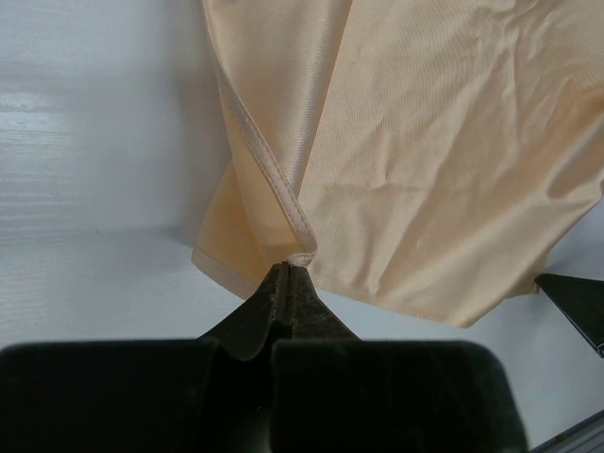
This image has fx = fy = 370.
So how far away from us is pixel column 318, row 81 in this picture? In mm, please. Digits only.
217

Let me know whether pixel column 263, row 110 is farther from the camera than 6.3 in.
Yes

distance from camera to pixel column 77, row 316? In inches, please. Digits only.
7.3

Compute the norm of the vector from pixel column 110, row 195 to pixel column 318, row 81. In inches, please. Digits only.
5.1

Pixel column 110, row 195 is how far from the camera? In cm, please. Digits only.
17.8

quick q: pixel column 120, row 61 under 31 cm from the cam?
Yes

